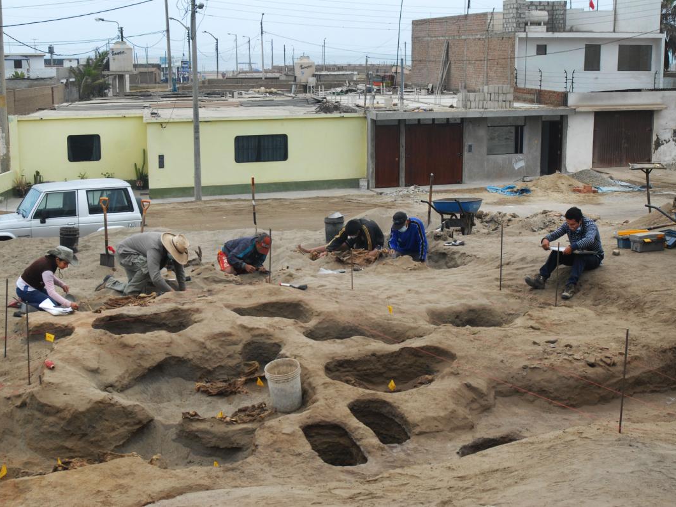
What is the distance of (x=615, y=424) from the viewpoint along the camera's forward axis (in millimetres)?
8248

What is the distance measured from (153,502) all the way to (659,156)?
27.8m

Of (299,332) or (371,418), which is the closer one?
(371,418)

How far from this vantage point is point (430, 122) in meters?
27.6

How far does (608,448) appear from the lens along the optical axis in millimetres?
6794

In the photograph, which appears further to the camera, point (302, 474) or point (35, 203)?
point (35, 203)

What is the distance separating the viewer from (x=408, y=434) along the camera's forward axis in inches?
324

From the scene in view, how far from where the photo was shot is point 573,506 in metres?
5.48

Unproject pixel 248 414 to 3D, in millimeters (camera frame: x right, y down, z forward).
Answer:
(-963, 1724, 8662)

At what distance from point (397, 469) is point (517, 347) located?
3.16 m

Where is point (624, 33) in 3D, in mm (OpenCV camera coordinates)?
(13196, -10132, 37245)

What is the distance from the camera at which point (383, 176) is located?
2741 centimetres

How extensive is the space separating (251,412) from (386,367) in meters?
2.02

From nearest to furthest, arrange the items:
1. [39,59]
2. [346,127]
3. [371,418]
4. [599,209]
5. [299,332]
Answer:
[371,418], [299,332], [599,209], [346,127], [39,59]

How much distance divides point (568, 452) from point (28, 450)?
5358mm

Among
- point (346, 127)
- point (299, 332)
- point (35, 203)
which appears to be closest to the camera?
point (299, 332)

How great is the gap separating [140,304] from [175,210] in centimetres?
1234

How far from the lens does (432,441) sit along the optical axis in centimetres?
807

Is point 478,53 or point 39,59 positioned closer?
point 478,53

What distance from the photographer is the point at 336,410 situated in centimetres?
829

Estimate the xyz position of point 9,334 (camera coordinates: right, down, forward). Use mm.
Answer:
(-4228, 1036, 10390)

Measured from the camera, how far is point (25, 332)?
1030 cm

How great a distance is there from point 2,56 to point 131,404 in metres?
21.7
